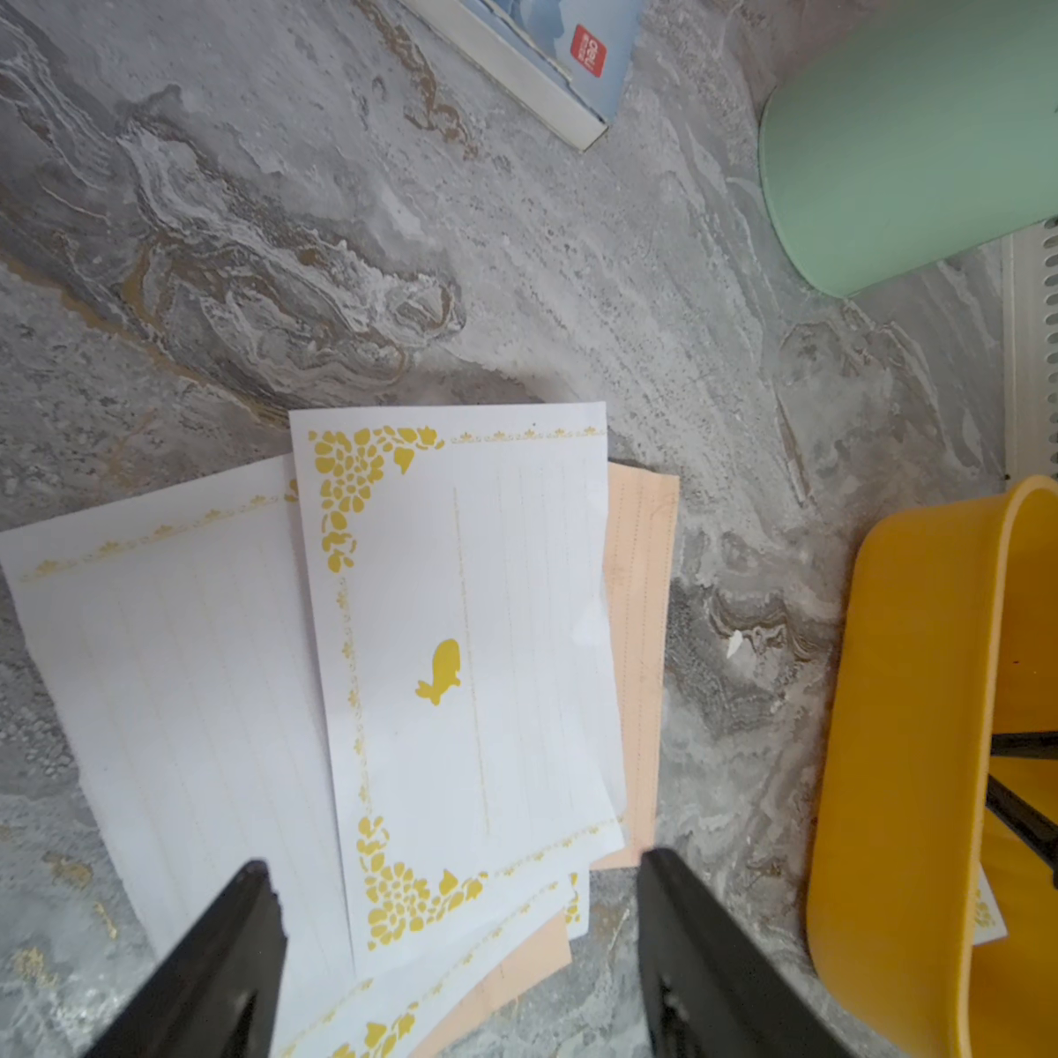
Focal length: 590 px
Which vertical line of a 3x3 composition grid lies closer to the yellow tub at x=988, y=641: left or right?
right
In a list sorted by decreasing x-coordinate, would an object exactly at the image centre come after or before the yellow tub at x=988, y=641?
after
